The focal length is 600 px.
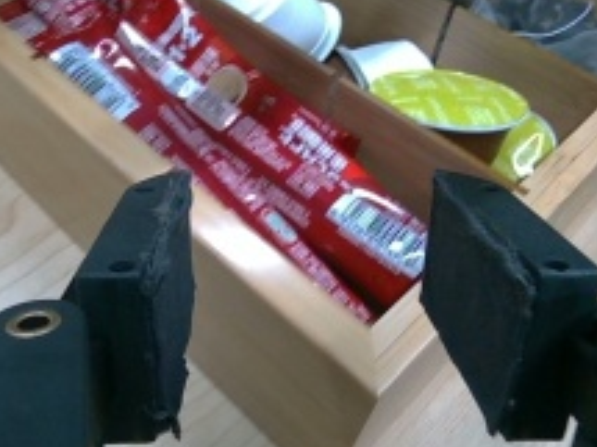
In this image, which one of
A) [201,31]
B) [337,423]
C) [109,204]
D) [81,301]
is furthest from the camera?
[201,31]

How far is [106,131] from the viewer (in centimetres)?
17.2

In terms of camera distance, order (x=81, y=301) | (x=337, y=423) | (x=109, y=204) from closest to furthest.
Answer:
(x=81, y=301) < (x=337, y=423) < (x=109, y=204)

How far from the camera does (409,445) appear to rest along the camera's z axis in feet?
0.655

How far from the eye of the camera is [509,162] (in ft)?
0.694

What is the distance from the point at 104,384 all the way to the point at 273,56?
0.159 metres

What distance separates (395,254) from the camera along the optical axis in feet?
0.606

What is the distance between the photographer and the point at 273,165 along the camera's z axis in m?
0.191

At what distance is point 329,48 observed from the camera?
0.238 metres

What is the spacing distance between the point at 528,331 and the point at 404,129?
122mm

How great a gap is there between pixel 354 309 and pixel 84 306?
0.116 meters

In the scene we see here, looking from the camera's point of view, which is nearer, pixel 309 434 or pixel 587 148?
pixel 309 434

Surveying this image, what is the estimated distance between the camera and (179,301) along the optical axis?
92 mm

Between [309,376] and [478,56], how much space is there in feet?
0.505

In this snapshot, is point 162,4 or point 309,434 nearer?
point 309,434

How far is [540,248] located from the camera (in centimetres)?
8.2

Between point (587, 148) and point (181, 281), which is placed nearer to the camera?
point (181, 281)

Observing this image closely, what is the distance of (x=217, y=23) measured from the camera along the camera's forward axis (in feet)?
0.733

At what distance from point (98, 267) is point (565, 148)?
0.158 m

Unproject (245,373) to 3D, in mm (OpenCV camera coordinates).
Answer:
(-16, 44, 176)

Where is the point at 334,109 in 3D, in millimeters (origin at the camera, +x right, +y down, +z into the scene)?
(12, -38, 206)

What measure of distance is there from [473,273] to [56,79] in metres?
0.147

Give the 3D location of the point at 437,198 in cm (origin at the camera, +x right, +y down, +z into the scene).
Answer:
(2.4, -0.4, 10.5)
